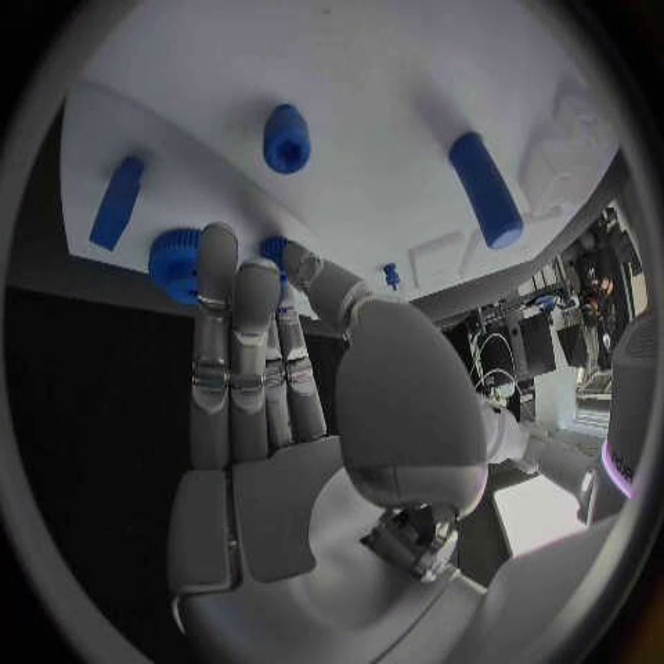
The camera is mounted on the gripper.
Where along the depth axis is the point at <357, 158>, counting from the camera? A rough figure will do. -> roughly 63 mm
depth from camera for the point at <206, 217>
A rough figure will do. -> roughly 81 mm
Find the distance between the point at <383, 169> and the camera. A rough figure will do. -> roughly 69 mm
